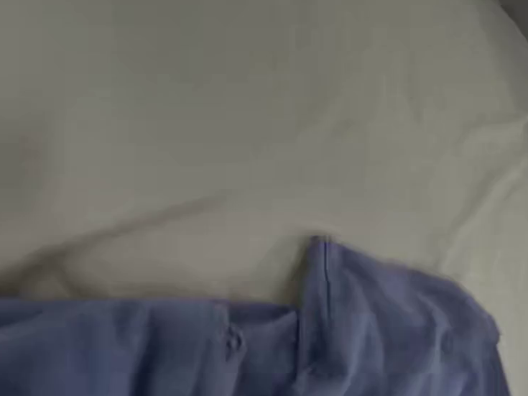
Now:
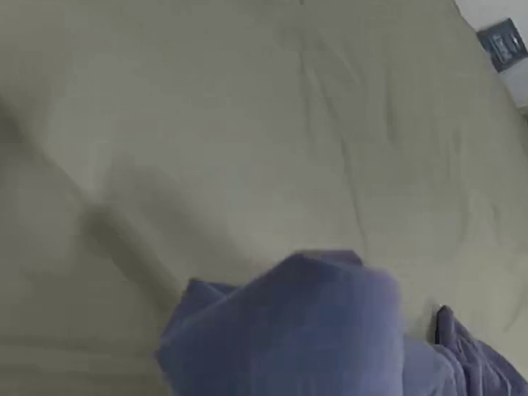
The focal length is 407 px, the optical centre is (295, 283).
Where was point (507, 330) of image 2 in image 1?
[452, 238]
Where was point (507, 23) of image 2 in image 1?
out of view
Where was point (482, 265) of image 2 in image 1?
[382, 150]
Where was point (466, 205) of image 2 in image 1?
[337, 74]
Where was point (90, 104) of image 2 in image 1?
out of view
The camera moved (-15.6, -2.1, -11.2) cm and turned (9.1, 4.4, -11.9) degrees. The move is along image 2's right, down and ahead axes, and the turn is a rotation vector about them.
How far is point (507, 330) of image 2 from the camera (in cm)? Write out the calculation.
Match in image 1: (452, 238)
Lens distortion: too large to triangulate
Depth by eye ≈ 48.3 cm
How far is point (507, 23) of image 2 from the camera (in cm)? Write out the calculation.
Match in image 1: out of view, so can't triangulate
Depth by eye ≈ 97.7 cm
